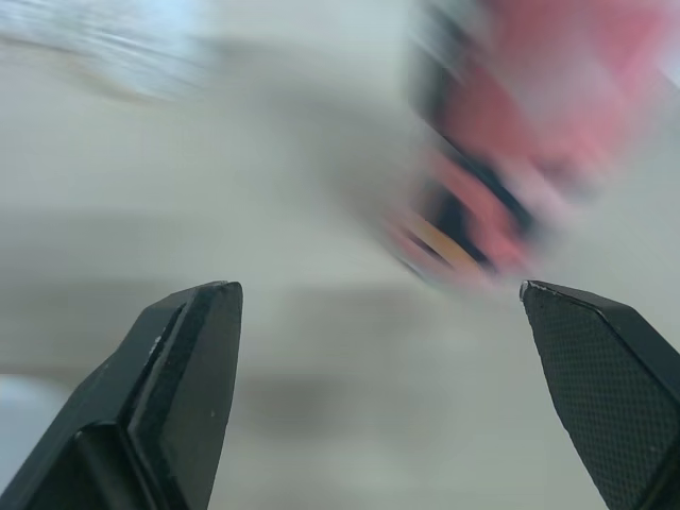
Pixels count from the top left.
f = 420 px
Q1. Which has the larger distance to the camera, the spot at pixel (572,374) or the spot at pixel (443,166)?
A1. The spot at pixel (443,166).

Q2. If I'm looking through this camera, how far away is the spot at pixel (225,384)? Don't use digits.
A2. Nine centimetres.

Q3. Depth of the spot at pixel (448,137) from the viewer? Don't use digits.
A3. Eleven centimetres.

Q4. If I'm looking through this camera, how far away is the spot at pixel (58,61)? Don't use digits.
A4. Twenty centimetres.

